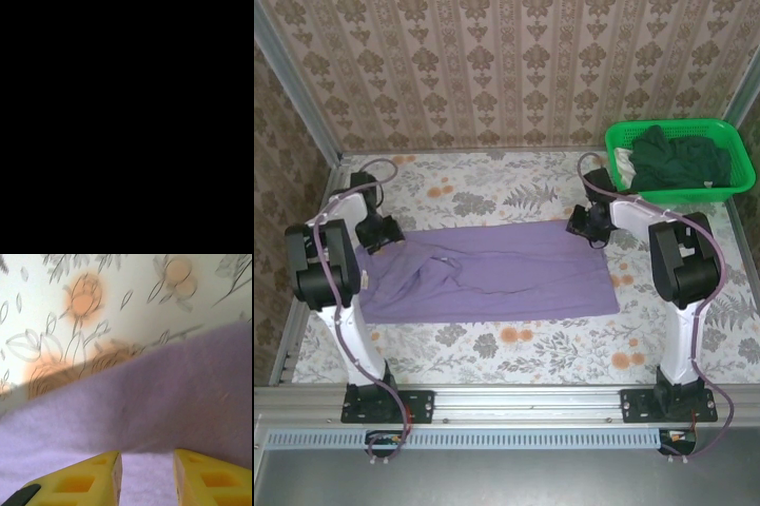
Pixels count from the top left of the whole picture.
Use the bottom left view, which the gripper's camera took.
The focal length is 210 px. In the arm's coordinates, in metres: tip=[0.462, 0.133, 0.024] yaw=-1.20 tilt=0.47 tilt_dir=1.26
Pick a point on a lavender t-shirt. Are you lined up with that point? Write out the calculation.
Lavender t-shirt: pixel (186, 406)
Where the gripper would land: (151, 453)
Gap right in the picture ~ 0.016 m
Gap up in the picture ~ 0.025 m
Picture right, in the arm's axes = (cos(yaw), sin(yaw)) = (cos(-1.20), sin(-1.20)) = (0.362, -0.932)
Picture up, in the arm's axes = (-sin(yaw), cos(yaw)) = (0.932, 0.362)
Move = gap right * picture right + gap up * picture up = 0.016 * (0.362, -0.932) + 0.025 * (0.932, 0.362) = (0.029, -0.006) m
New position = tip + move = (0.462, 0.133) + (0.029, -0.006) = (0.491, 0.127) m
Distance to move = sqrt(0.029**2 + (-0.006)**2) = 0.030 m
Lined up (within 0.02 m)? 0.030 >= 0.02, so no
